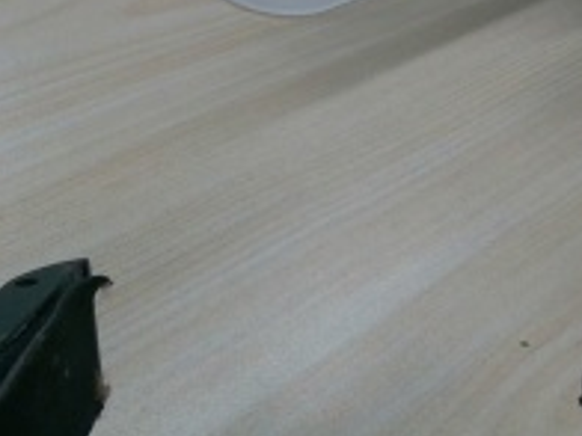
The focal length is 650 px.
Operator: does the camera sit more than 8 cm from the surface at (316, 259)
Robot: Yes.
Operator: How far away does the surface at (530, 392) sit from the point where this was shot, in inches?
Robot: 6 in, roughly.
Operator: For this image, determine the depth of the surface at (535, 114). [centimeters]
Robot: The depth is 22 cm.
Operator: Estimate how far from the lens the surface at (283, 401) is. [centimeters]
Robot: It's roughly 14 cm from the lens.
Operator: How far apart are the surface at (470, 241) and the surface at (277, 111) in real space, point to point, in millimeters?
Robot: I get 71 mm.
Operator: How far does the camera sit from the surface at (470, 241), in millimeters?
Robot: It's roughly 178 mm from the lens.
